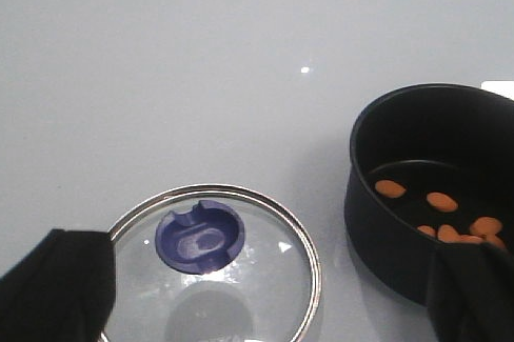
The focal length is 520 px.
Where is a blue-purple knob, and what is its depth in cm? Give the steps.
Position in the image: (197, 241)
Edge pixels: (158, 253), (243, 223)
Size in pixels = √((243 - 158)² + (253 - 223)²) = 90 px
Physical size ≈ 6.0 cm
Depth = focal length · physical size / size in pixels = 520 · 6.0 / 90 = 34.7 cm
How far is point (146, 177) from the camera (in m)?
0.459
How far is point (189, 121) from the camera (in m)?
0.512
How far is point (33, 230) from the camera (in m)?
0.415
